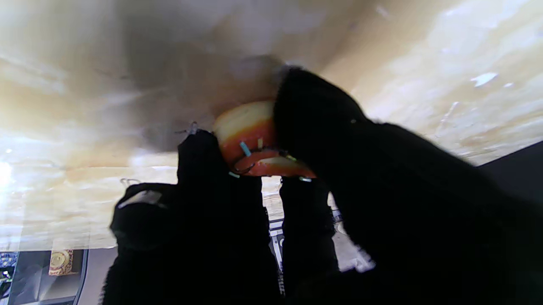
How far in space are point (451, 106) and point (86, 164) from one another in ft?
0.655

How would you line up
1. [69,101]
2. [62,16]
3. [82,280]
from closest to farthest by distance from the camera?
[62,16]
[69,101]
[82,280]

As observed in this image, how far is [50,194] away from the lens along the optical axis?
156 millimetres

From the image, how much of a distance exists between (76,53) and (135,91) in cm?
1.9

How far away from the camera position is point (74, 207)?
195 mm

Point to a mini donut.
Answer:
(250,140)

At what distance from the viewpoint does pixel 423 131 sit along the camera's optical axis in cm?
15.4

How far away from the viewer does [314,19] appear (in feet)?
0.207

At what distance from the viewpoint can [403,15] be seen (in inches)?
2.60

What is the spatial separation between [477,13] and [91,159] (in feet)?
0.551

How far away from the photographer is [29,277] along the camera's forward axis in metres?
0.515

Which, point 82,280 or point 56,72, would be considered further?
point 82,280

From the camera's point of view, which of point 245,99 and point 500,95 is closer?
point 245,99

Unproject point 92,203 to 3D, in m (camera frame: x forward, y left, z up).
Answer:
(0.191, 0.140, -0.043)

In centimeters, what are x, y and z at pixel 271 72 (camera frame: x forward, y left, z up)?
(8.0, -0.3, 2.7)

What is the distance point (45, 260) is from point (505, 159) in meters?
0.879

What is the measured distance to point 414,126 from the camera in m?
0.144

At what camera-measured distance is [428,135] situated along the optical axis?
0.163 metres
